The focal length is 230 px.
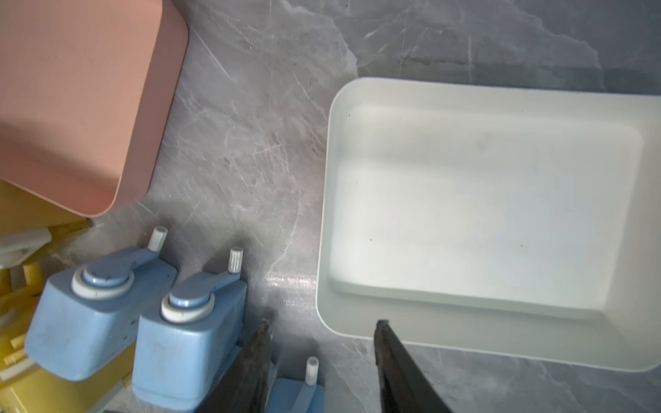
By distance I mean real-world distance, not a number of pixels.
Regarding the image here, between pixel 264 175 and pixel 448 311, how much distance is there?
211mm

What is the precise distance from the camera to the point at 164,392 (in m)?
0.163

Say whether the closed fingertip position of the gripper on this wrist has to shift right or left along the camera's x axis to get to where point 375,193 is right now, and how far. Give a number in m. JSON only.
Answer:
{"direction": "right", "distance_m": 0.046}

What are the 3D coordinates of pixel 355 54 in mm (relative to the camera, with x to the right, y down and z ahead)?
(28, -120, 202)

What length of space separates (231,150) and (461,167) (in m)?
0.211

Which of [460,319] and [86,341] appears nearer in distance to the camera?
[86,341]

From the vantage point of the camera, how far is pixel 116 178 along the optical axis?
9.14 inches

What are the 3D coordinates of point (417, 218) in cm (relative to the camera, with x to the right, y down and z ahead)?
(8.6, 1.4, 21.2)

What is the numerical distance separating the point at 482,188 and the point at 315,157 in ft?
0.497

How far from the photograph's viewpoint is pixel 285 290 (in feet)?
0.765

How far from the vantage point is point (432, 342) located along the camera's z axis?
0.614 ft

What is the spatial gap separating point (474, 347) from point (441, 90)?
0.616 ft

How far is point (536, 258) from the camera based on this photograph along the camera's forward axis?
0.209 metres

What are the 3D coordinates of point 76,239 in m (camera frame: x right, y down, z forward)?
(-0.262, 0.037, 0.245)

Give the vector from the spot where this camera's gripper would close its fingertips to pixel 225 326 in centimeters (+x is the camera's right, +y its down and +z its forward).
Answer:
(-8.1, 4.4, 9.3)

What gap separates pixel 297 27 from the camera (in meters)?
0.203

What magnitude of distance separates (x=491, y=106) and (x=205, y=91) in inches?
9.67

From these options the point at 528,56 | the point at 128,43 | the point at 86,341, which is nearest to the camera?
the point at 86,341

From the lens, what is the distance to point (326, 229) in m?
0.203

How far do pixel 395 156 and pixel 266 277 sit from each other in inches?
6.51

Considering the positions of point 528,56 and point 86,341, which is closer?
point 86,341

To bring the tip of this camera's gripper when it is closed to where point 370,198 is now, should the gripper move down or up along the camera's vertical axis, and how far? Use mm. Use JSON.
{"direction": "up", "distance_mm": 54}

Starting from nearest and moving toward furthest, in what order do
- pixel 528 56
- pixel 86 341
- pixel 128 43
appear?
pixel 86 341 → pixel 528 56 → pixel 128 43

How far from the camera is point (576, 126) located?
194mm

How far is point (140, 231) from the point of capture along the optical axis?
0.238m

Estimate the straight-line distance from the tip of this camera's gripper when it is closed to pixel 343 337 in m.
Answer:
0.161
